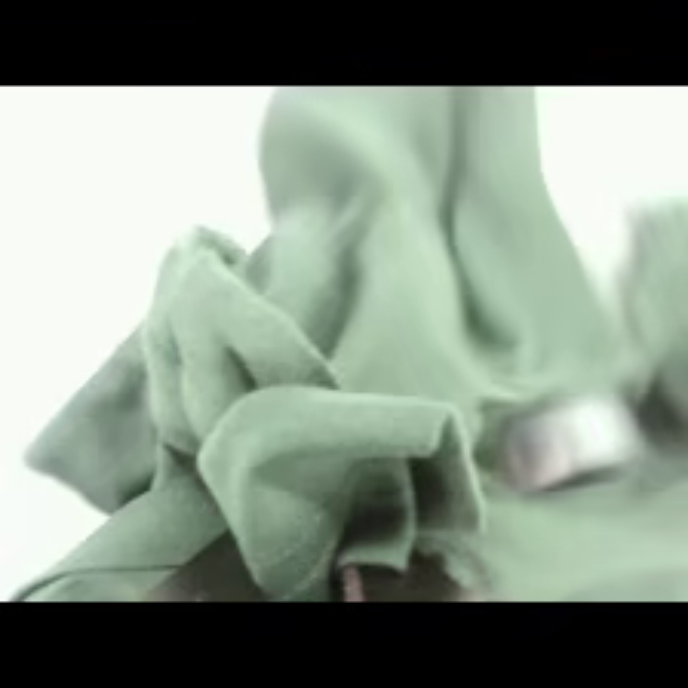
What's the camera's distance to pixel 62,148, in millimetres? Format: JSON
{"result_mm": 313}
Can you tell how far pixel 96,185 is from the camera, in millimetres? Format: JSON
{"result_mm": 316}
Please report the distance between the lens and pixel 19,176. (Unit: millimetres) Format: JSON
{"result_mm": 320}
So how far away from us is pixel 47,277 in this picture, in millimetres? Format: JSON
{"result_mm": 332}
